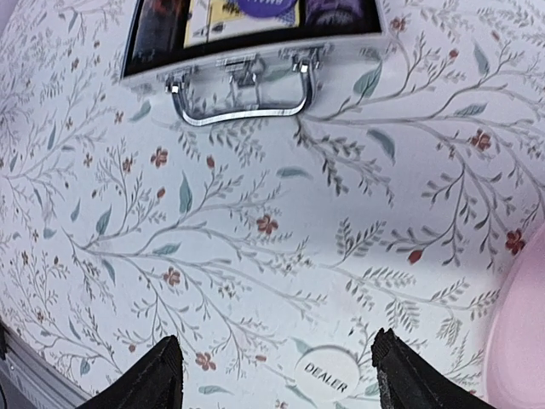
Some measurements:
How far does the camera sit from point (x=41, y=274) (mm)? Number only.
262

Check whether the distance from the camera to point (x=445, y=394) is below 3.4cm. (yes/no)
No.

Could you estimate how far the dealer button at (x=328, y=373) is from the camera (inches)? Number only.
7.1

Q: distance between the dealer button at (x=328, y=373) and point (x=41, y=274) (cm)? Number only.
32.7

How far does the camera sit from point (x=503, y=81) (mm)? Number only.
158

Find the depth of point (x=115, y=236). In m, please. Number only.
0.231

